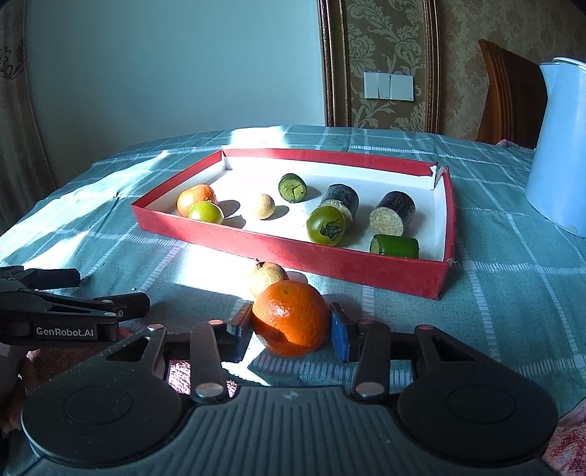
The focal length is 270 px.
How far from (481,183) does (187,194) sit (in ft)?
1.31

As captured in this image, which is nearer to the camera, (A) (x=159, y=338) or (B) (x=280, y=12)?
(A) (x=159, y=338)

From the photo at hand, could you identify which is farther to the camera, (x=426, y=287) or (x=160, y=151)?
(x=160, y=151)

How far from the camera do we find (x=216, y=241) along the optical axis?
0.23 meters

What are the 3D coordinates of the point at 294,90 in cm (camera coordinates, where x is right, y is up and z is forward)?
(1.5, 49.1, 78.3)

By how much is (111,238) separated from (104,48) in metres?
0.95

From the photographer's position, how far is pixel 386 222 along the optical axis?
0.732 feet

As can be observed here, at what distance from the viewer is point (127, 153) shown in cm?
65.6

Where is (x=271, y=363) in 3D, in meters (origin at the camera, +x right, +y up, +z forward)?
(-0.010, -0.070, 0.149)

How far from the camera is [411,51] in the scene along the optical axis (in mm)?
660

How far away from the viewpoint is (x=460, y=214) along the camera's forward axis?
0.26 meters

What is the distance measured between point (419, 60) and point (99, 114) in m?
1.19

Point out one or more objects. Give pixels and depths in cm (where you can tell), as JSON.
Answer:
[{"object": "orange", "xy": [291, 318], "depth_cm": 13.4}, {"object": "wooden chair", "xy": [509, 95]}, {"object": "pale wall", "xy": [176, 73], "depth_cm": 75.0}]

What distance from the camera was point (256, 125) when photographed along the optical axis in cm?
86.5

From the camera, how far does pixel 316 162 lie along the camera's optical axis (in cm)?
35.0

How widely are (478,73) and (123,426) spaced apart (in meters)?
1.23

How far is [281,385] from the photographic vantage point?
13.7 cm
